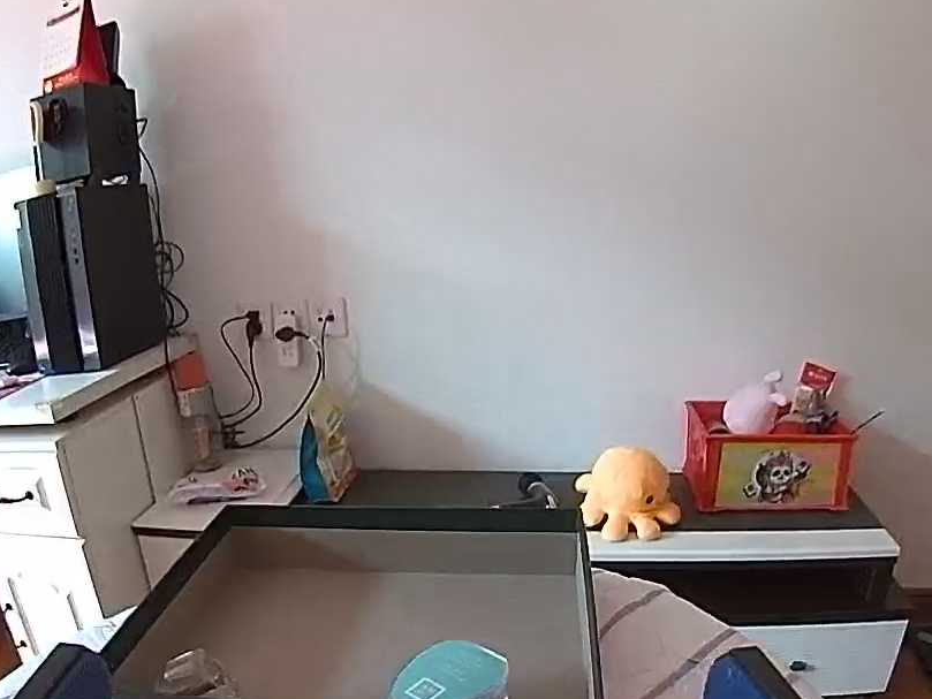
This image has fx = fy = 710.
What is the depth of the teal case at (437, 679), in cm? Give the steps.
Real size ≈ 6.1 cm
Opposite edges: (394, 679), (507, 679)
Apparent size = 507 − 394 = 113 px
Distance = focal length × real size / apparent size = 710 × 6.1 / 113 = 38.3 cm
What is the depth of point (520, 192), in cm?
136.7
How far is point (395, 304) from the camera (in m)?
1.50
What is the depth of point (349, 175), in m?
1.42
